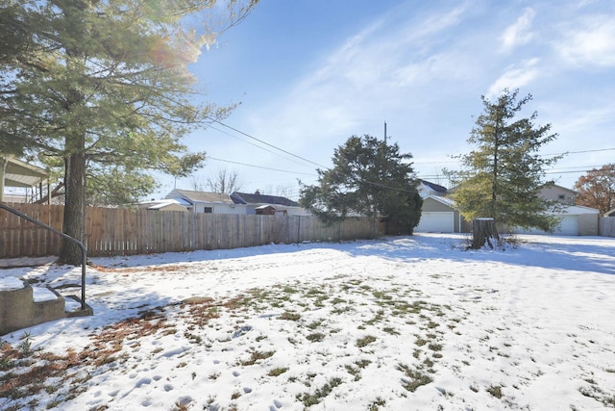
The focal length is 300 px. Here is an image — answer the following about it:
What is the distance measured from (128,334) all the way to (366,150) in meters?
17.4

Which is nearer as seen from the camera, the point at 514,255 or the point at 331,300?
the point at 331,300

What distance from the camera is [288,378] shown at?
2.62 metres

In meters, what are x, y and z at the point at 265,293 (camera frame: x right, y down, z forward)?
(-0.75, 1.56, 5.38)

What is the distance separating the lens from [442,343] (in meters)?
3.34

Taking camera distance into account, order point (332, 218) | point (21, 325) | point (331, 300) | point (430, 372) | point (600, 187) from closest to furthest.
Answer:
point (430, 372) < point (21, 325) < point (331, 300) < point (332, 218) < point (600, 187)

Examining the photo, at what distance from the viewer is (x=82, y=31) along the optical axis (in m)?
5.18

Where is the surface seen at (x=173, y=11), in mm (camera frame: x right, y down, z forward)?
(-2785, -4032, 6254)

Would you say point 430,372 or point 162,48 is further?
point 162,48

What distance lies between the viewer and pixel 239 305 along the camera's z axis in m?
4.56

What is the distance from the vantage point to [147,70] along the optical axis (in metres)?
6.26

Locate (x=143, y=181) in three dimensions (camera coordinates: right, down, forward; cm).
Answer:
(-550, -81, 1011)

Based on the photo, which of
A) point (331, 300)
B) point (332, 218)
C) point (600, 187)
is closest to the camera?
point (331, 300)

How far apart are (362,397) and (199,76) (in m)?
7.12

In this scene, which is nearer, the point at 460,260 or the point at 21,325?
the point at 21,325

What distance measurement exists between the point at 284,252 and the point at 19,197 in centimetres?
3088

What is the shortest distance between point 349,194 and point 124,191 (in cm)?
1193

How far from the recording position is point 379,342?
11.0 ft

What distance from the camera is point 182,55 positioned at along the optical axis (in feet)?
21.2

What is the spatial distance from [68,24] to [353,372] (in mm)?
6813

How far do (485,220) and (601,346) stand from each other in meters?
10.7

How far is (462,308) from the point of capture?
181 inches

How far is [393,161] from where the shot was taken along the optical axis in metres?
19.1
